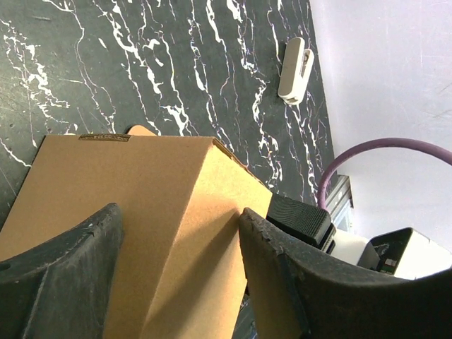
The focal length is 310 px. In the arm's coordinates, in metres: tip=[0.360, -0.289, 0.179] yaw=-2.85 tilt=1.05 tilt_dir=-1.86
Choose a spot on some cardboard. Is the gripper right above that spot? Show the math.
Cardboard: at (181, 187)
Going straight down, the gripper lands at: (178, 208)
Error right in the image ≈ -0.013 m
Error up in the image ≈ 0.012 m
Image right, in the arm's axes = (cos(yaw), sin(yaw)) = (cos(-2.85), sin(-2.85)) = (-0.958, -0.287)
Image up, in the arm's axes = (-sin(yaw), cos(yaw)) = (0.287, -0.958)
Move = error right × image right + error up × image up = -0.013 × (-0.958, -0.287) + 0.012 × (0.287, -0.958) = (0.016, -0.008) m
New position = tip + move = (0.360, -0.289) + (0.016, -0.008) = (0.376, -0.297) m
Length of the move = √(0.016² + (-0.008)²) = 0.018 m
Lined up (within 0.02 m)? 0.018 < 0.02, so yes
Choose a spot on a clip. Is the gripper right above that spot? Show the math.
Clip: at (298, 60)
Going straight down, the gripper lands at: (178, 208)
Error right in the image ≈ 0.382 m
Error up in the image ≈ 0.178 m
Image right, in the arm's axes = (cos(yaw), sin(yaw)) = (cos(-2.85), sin(-2.85)) = (-0.958, -0.287)
Image up, in the arm's axes = (-sin(yaw), cos(yaw)) = (0.287, -0.958)
Move = error right × image right + error up × image up = 0.382 × (-0.958, -0.287) + 0.178 × (0.287, -0.958) = (-0.315, -0.280) m
New position = tip + move = (0.360, -0.289) + (-0.315, -0.280) = (0.045, -0.569) m
Length of the move = √((-0.315)² + (-0.280)²) = 0.421 m
Lined up (within 0.02 m)? 0.421 ≥ 0.02, so no
